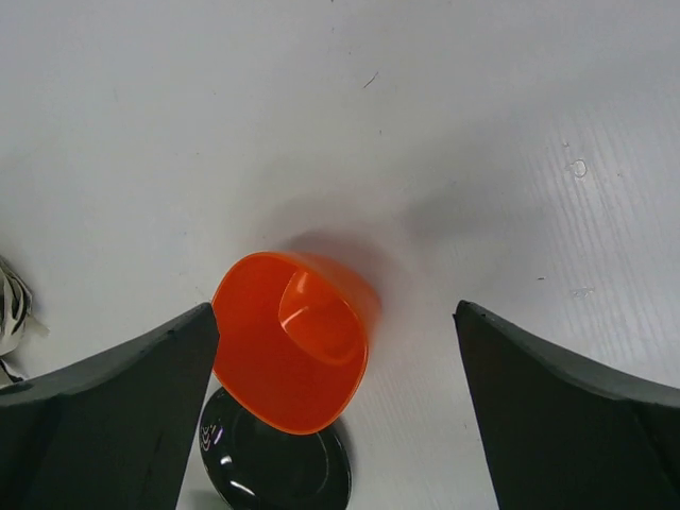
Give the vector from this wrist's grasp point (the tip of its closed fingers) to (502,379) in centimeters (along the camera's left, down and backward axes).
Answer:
(-4.3, 1.4, 4.2)

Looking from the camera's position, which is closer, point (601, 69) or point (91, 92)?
point (601, 69)

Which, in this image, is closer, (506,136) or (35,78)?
(506,136)

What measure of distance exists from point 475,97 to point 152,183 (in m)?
0.281

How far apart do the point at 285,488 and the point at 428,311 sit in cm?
19.8

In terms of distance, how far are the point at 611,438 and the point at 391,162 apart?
0.792 feet

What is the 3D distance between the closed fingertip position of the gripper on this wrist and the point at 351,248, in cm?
16.1

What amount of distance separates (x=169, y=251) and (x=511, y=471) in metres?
0.346

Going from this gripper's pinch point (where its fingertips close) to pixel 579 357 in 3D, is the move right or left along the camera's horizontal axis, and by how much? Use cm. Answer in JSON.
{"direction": "right", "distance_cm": 5.4}

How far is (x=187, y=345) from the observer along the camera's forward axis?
12.0 cm

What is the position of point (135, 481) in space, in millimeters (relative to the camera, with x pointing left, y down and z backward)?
(45, 48, -90)

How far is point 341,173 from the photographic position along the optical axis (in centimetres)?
30.1

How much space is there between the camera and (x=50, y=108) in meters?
0.408

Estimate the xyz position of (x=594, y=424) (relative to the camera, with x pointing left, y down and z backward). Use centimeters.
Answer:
(-4.2, 2.7, -6.9)

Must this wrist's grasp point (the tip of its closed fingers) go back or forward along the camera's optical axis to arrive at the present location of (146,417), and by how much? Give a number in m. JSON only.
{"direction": "back", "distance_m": 0.054}

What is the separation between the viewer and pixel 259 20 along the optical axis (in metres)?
0.306

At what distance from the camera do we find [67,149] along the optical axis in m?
0.408

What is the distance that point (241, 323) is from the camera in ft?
0.999

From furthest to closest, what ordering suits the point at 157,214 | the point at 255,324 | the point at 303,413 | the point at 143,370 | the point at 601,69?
the point at 157,214, the point at 255,324, the point at 303,413, the point at 601,69, the point at 143,370

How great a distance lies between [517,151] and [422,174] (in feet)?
0.199

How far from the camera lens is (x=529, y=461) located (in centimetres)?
9.3

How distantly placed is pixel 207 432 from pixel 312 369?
0.433ft

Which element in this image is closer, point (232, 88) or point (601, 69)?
point (601, 69)

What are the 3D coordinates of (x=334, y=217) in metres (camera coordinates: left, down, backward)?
(0.005, -0.032, -0.309)

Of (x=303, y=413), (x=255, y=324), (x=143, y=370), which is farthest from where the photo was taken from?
(x=255, y=324)

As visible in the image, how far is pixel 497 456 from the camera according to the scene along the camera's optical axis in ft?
0.365

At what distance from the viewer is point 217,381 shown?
38.2 centimetres
